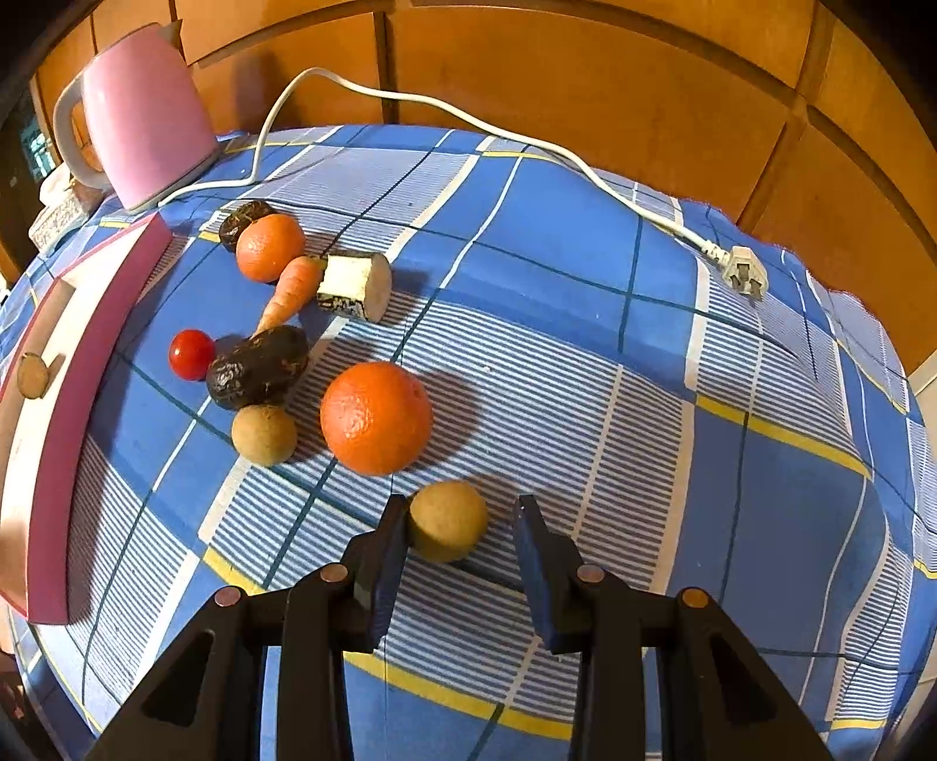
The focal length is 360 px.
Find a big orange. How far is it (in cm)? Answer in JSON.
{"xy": [375, 413], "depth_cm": 10.8}
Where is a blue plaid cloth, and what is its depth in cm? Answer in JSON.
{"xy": [727, 445], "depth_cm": 13.9}
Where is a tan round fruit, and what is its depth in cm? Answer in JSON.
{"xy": [447, 511], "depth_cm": 10.5}
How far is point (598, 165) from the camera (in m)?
0.269
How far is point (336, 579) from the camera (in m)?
0.070
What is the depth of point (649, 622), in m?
0.062
